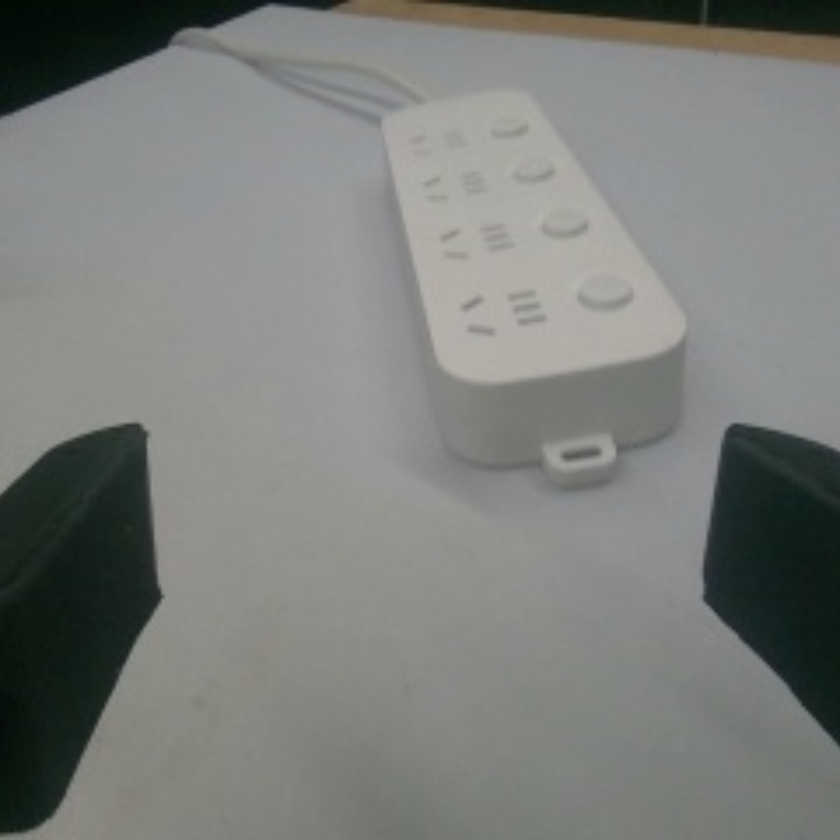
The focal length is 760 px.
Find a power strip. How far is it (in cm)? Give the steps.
Location: (554, 320)
Edge pixels: (422, 308), (649, 267)
Size in the image = √((649 - 422)² + (308 - 267)²) = 231 px
True size ≈ 6.6 cm
Distance = focal length · true size / size in the image = 760 · 6.6 / 231 = 21.7 cm
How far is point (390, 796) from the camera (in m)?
0.152
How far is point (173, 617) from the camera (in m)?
0.193
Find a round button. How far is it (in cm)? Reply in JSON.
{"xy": [607, 292], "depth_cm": 20.7}
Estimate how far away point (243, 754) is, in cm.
16.3
